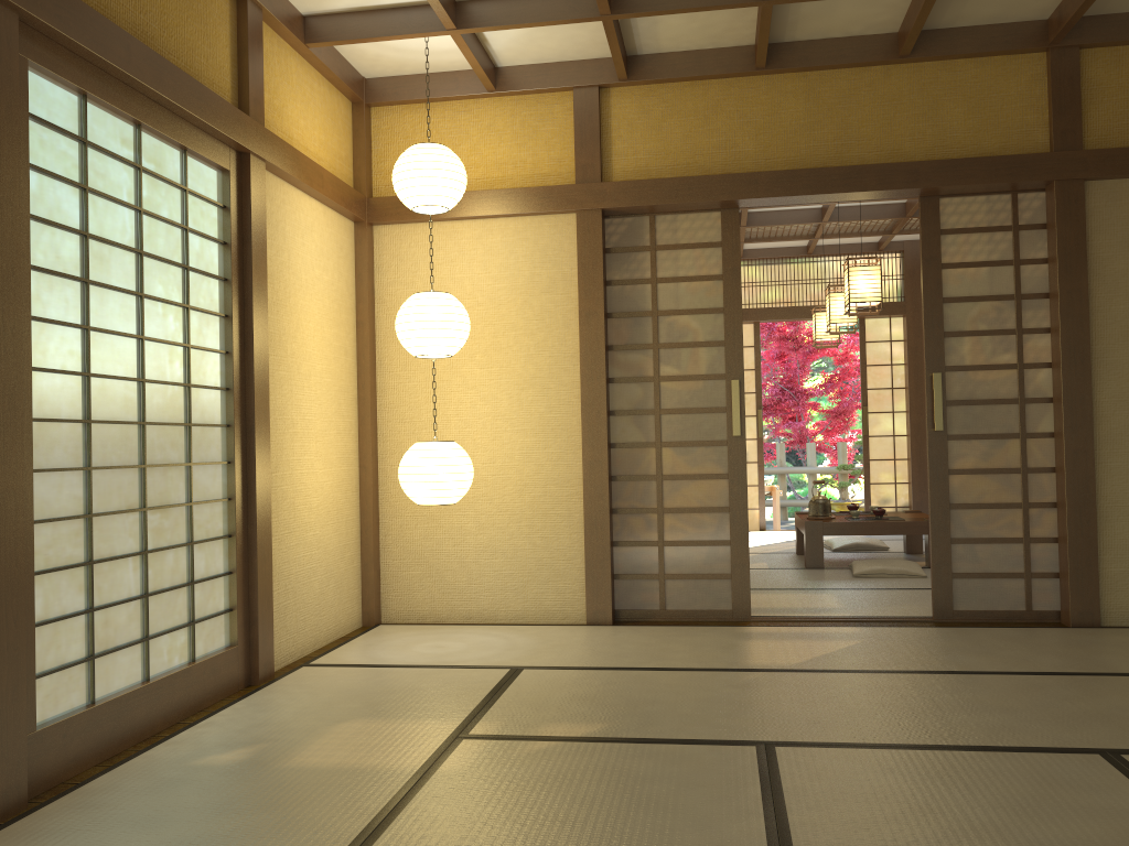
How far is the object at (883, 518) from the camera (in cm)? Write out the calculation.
Opposite edges: (839, 520), (905, 519)
Physical size ≈ 49.6 cm
Apparent size = √((905 − 839)² + (520 − 519)²) = 66 px
Focal length ≈ 980 px
Distance from the camera = focal length × physical size / apparent size = 980 × 49.6 / 66 = 736.5 cm
